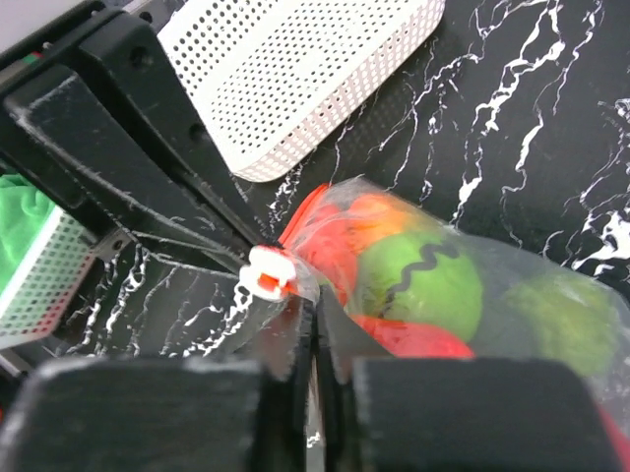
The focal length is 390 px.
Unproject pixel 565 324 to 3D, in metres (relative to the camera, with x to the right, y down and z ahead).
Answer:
(0.190, 0.066, 0.295)

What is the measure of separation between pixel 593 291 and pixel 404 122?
9.18 inches

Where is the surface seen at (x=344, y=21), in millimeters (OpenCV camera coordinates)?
(30, -265, 463)

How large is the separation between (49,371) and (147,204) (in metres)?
0.11

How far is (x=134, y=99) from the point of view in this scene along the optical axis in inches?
5.09

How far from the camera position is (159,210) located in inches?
5.54

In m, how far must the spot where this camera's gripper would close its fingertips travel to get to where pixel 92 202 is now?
0.10

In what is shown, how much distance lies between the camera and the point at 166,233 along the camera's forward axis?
155 mm

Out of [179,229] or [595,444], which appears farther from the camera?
[179,229]

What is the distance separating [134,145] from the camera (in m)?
0.13

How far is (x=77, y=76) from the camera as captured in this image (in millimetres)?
117

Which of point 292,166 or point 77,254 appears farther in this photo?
point 77,254

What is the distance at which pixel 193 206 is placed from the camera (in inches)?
5.89

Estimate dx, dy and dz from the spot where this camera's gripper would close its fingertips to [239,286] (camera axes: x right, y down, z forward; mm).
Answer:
(-85, 32, 273)

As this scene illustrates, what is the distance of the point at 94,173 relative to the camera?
0.12m

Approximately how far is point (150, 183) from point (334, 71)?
1.195 feet

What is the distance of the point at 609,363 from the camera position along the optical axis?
11.15 inches

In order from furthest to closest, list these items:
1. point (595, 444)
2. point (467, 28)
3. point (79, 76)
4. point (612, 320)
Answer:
point (467, 28)
point (612, 320)
point (79, 76)
point (595, 444)

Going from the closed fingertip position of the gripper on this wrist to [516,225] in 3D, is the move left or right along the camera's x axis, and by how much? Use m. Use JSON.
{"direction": "right", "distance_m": 0.177}

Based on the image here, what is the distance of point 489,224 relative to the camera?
1.145 feet

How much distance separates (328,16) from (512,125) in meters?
0.26

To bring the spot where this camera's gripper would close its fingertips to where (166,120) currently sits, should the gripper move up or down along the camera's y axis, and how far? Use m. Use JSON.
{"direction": "up", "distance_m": 0.063}

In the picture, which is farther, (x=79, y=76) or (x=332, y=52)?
(x=332, y=52)

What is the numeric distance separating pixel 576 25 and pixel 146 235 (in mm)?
435

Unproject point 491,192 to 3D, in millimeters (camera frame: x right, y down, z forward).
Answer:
(160, -45, 356)

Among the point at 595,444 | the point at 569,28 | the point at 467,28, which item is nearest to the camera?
the point at 595,444

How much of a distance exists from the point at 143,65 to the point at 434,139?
12.47 inches
